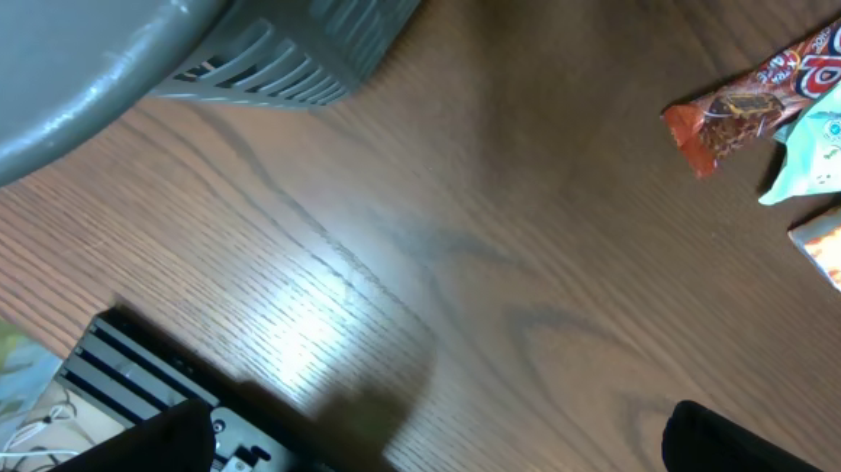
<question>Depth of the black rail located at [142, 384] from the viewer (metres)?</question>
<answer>Around 0.33 m</answer>
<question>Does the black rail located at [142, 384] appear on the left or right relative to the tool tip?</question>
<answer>Left</answer>
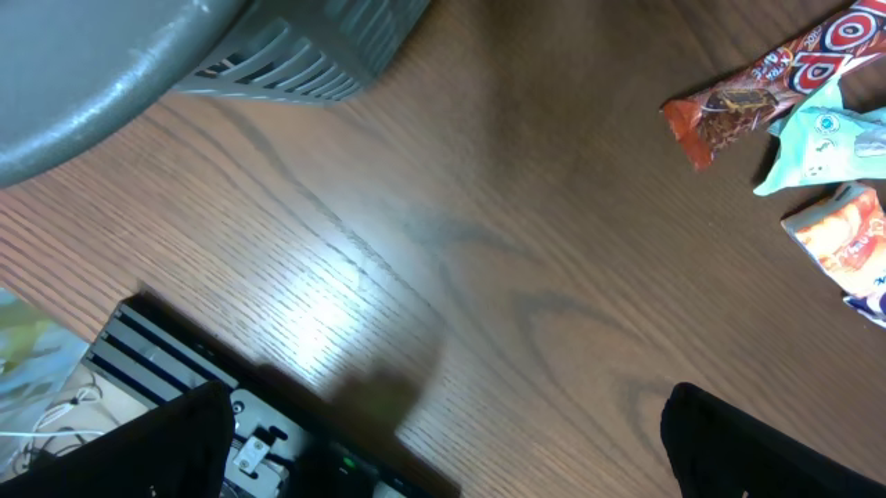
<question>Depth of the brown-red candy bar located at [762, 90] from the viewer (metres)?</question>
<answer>Around 0.30 m</answer>
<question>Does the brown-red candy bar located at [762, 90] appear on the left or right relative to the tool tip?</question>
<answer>Right</answer>
